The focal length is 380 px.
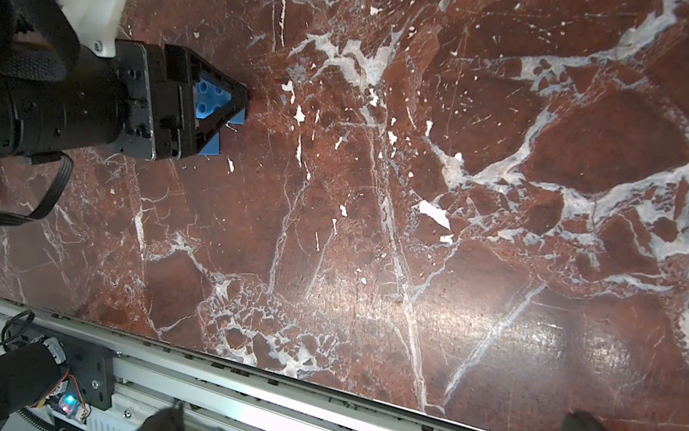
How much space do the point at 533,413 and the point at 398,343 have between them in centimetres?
10.5

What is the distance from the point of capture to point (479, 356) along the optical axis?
277 millimetres

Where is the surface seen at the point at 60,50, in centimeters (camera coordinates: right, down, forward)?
(-12.7, -7.0, 17.9)

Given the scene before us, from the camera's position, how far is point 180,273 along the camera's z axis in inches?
15.80

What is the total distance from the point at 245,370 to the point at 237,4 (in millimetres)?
323

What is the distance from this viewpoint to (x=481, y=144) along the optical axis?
0.257m

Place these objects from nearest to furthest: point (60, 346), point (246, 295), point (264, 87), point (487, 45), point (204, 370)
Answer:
point (487, 45) → point (264, 87) → point (246, 295) → point (204, 370) → point (60, 346)

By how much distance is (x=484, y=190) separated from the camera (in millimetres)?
261

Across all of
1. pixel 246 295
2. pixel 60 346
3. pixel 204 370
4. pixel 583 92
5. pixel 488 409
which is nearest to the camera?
pixel 583 92

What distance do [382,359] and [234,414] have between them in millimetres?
178

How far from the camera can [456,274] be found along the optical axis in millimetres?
276

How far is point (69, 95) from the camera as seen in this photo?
22.0 centimetres

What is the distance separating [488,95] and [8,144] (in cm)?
27.4

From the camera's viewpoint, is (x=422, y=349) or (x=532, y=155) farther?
(x=422, y=349)

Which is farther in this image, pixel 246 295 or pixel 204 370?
pixel 204 370

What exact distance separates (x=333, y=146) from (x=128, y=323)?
319mm

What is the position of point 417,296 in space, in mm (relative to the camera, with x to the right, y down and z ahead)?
(57, 58, 292)

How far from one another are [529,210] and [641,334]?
98 millimetres

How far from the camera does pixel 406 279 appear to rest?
294mm

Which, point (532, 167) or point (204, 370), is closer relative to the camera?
point (532, 167)

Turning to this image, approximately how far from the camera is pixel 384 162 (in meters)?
0.290

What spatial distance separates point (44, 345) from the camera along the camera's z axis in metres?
0.484

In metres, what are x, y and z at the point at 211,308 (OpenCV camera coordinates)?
(-0.130, 0.085, 0.388)
